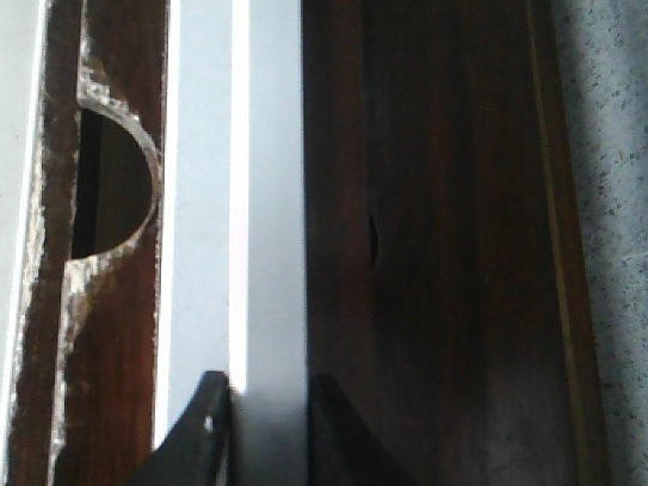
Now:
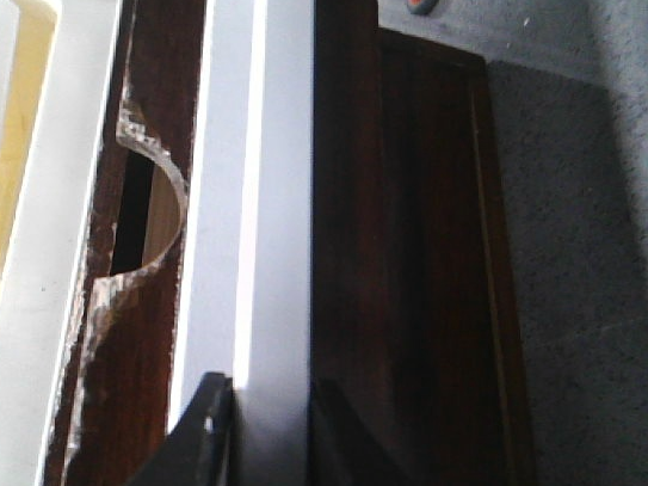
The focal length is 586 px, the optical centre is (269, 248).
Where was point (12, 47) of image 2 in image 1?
out of view
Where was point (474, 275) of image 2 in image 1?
[532, 177]
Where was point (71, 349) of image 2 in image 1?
[30, 288]
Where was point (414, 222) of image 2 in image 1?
[463, 111]
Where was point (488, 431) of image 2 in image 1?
[550, 364]
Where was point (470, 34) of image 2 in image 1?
out of view
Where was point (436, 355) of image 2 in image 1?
[491, 276]
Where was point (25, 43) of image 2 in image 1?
out of view
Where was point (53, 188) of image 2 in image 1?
out of view
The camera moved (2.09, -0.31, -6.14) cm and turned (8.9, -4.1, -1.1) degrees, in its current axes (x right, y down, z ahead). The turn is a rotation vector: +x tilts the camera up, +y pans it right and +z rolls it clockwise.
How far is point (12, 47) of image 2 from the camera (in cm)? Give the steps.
Match in image 1: out of view, so can't triangulate
Estimated depth ≈ 27.2 cm
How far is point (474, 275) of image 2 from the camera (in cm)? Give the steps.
Match in image 1: (532, 177)
Lens distortion: small
Without the rotation = (532, 177) rotated by (-8.9, 4.1, 1.1) degrees = (583, 273)
Disparity in x = 583 − 474 = 109 px
Pixels from centre = 583 − 269 = 314 px
Depth = (focal length × move right − pixels from centre × move ahead) / disparity = (586 × 2.09 − 314 × (-6.14)) / 109 = (1224.74 − (-1927.96)) / 109 = 3152.7 / 109 = 28.9 cm
